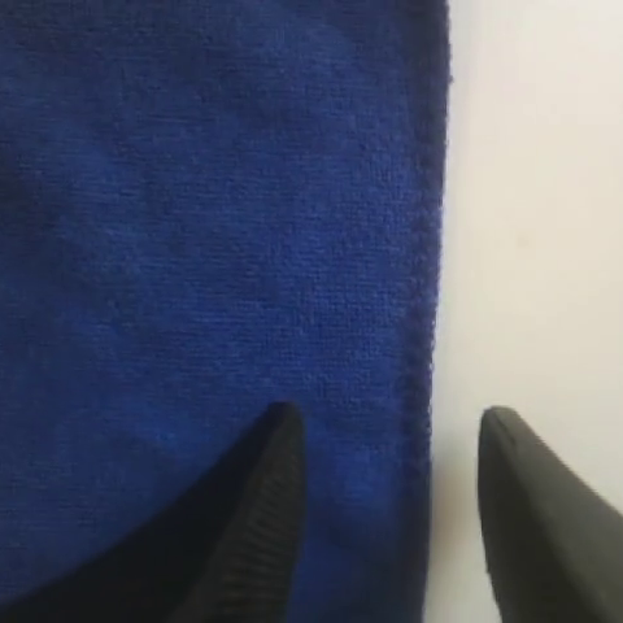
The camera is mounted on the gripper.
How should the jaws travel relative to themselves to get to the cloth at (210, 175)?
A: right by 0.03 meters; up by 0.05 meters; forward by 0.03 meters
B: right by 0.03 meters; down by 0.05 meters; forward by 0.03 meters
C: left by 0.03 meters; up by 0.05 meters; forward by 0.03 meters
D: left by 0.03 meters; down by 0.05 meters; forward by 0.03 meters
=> C
